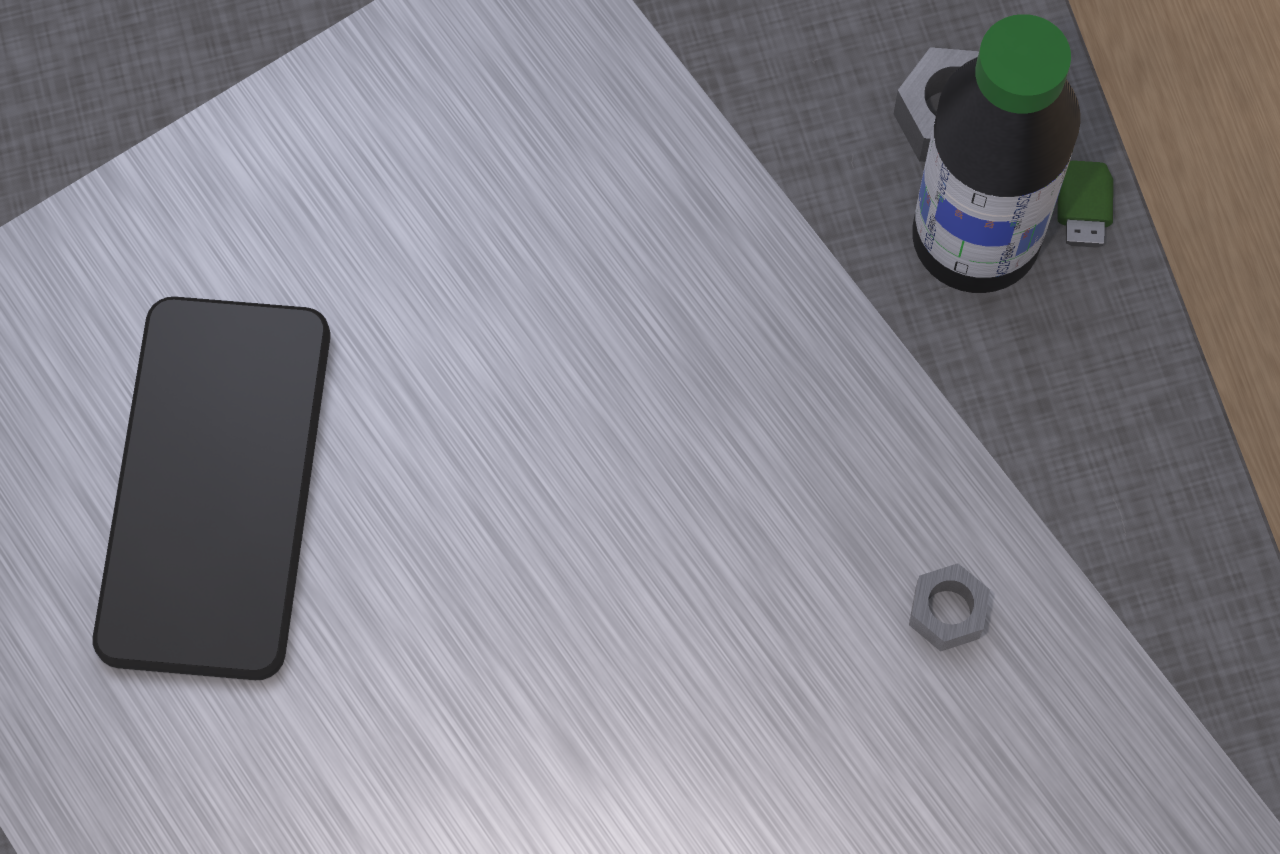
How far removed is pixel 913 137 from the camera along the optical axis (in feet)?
3.314

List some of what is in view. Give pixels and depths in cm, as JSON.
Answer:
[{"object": "nut", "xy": [958, 585], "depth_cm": 94.8}, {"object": "bottle", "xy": [997, 157], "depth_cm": 89.7}]

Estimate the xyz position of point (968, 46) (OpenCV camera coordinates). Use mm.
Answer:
(128, -148, 1033)

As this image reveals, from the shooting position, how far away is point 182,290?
3.282 ft

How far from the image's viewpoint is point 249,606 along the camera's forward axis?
0.949 m

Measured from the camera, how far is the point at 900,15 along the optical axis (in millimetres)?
1038

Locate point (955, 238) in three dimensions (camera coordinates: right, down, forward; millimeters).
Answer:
(114, -68, 960)

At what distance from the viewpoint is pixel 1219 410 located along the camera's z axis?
98.1 centimetres

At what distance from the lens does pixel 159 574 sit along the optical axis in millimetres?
954

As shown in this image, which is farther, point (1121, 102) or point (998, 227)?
point (1121, 102)

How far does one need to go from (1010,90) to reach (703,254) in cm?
17.4

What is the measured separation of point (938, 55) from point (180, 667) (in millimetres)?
364

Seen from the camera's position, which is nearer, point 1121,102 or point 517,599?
point 517,599

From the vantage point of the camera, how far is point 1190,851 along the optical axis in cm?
92.5

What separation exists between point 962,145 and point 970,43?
0.143 meters

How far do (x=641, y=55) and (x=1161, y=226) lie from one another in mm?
917

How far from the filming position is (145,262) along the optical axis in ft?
3.295
